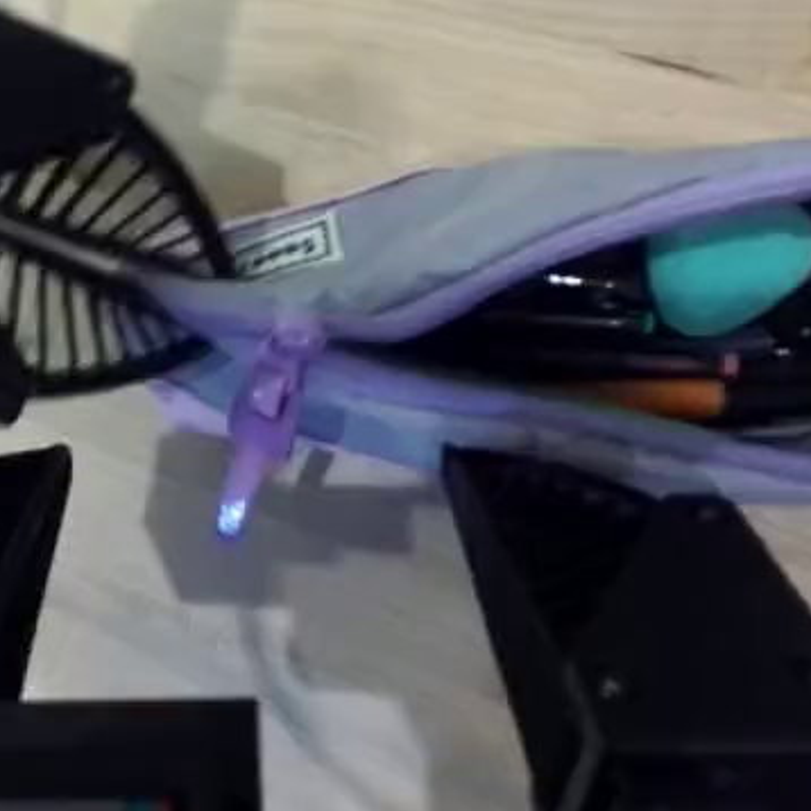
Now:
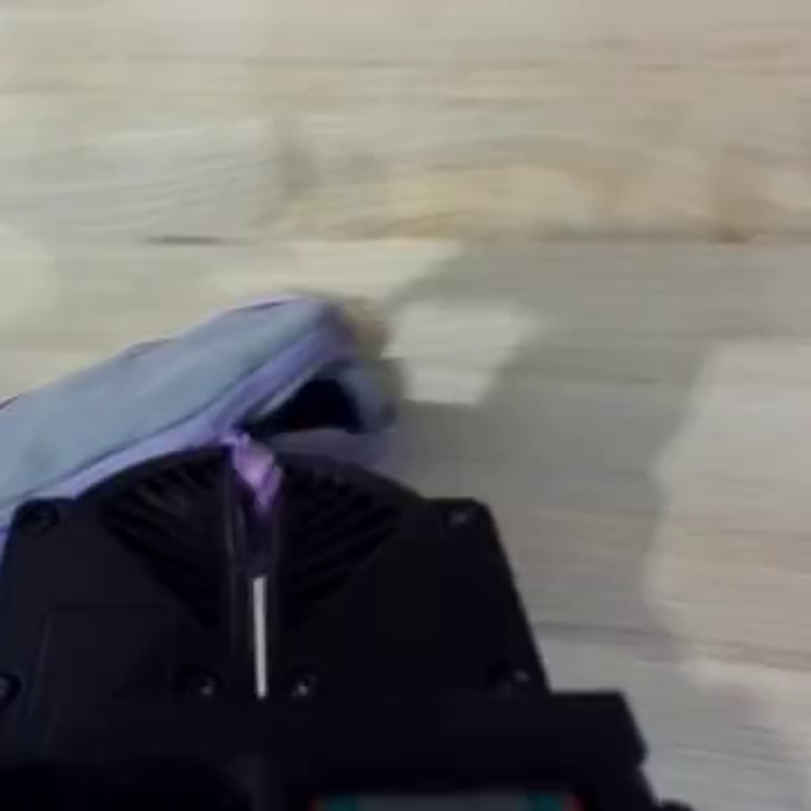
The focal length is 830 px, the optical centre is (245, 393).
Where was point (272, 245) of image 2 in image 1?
[791, 98]
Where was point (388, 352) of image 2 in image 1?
out of view
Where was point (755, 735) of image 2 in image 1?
out of view
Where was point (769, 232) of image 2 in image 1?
out of view
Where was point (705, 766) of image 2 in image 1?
out of view
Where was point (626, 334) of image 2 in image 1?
out of view
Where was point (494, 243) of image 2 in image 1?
out of view
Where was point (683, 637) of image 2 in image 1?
out of view
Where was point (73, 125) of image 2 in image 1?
out of view
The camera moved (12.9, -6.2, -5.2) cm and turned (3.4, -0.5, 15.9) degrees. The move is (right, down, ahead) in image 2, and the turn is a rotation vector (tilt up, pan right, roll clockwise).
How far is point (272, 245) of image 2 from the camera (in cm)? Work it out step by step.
Match in image 1: (791, 98)
Lens distortion: small
Corrected for the turn = (791, 98) rotated by (-3.4, 0.5, -15.9) degrees = (695, 15)
Disparity in x = 695 - 272 = 423 px
Pixels from centre = 695 - 245 = 450 px
Depth = (focal length * move right - pixels from centre * move ahead) / disparity = (830 * 12.9 - 450 * (-5.2)) / 423 = (10707 - (-2340)) / 423 = 13047 / 423 = 30.8 cm
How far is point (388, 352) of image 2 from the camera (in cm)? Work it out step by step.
Match in image 1: out of view, so can't triangulate
Depth by eye ~ 29.9 cm
